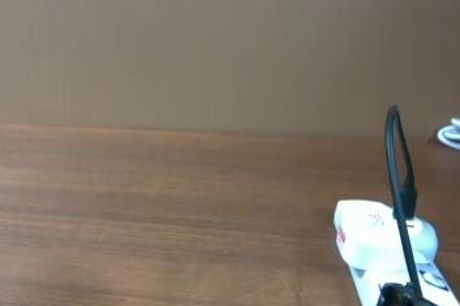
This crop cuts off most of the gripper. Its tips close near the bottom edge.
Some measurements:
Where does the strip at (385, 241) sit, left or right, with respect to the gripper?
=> right
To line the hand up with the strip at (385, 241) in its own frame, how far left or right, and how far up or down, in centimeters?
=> 16.1cm right and 12.7cm down
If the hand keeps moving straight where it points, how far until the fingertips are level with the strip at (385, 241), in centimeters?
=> about 19.1cm
